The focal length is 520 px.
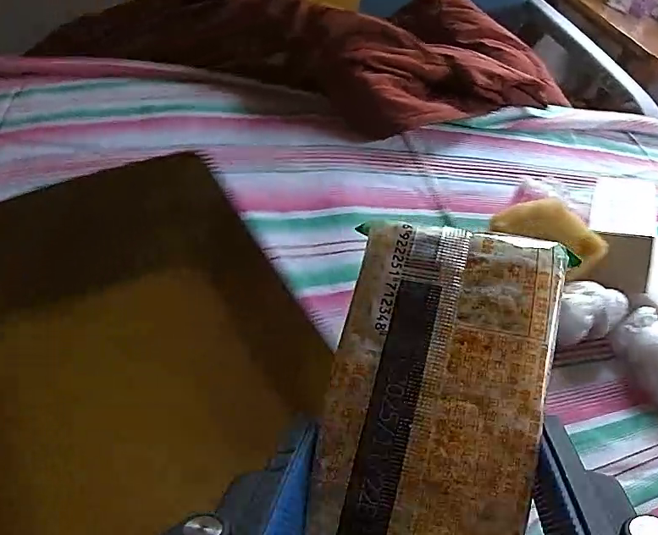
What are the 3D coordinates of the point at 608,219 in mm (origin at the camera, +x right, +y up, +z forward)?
(201, 37, 338)

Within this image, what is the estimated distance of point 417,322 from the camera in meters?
0.116

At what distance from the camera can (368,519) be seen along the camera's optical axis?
3.89 inches

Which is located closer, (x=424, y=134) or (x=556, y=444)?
(x=556, y=444)

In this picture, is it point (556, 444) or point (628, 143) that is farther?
point (628, 143)

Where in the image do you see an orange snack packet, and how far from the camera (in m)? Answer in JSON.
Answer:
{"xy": [438, 444], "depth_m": 0.102}

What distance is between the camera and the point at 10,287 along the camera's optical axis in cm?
26.4

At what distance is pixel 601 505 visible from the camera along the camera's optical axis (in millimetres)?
75

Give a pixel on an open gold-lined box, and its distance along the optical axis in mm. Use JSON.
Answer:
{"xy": [26, 377], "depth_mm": 233}

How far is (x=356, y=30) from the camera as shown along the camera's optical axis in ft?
1.349

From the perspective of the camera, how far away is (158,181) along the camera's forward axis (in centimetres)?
28.4

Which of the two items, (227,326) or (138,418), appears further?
(227,326)

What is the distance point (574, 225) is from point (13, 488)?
0.365 m

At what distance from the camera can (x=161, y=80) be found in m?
0.422

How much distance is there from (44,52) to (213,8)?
12.57 inches

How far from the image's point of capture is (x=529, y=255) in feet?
0.387

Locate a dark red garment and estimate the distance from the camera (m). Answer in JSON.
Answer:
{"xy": [340, 55], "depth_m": 0.405}

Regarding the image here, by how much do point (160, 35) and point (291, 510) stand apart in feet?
1.642

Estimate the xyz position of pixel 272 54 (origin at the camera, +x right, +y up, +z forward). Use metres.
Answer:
(-0.054, 0.183, 0.425)
